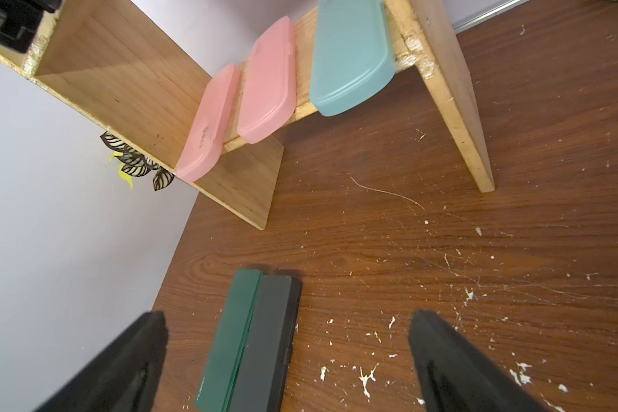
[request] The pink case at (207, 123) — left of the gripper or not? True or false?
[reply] True
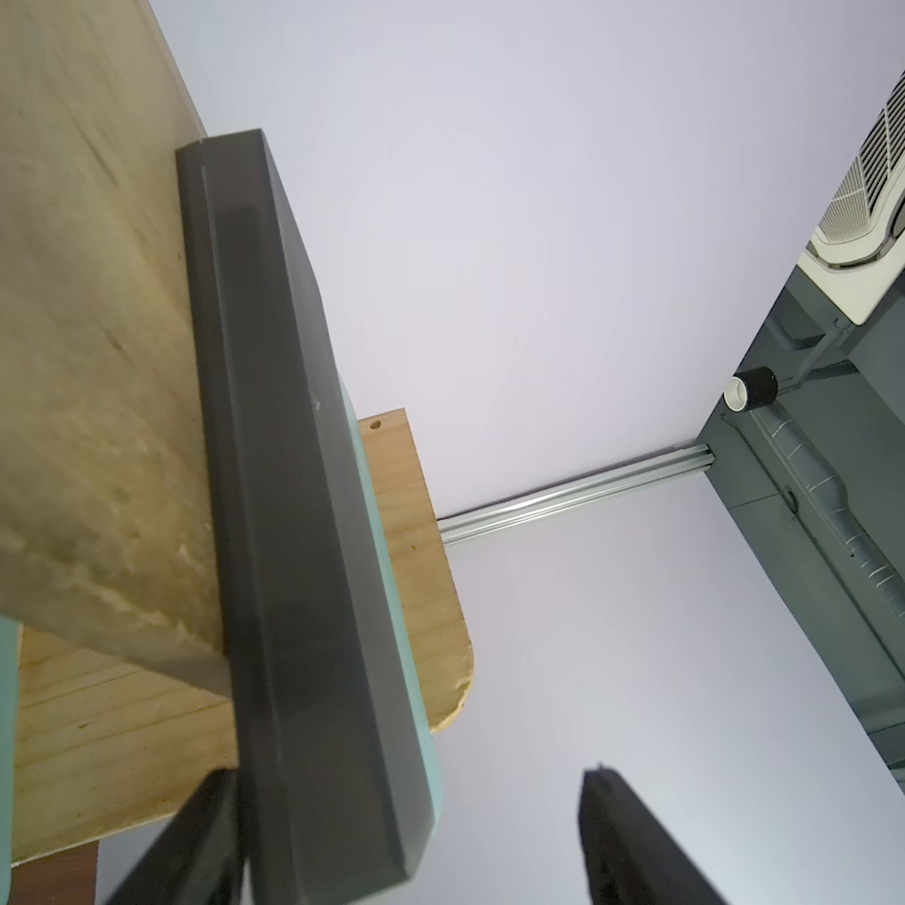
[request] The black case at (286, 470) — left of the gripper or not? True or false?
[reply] True
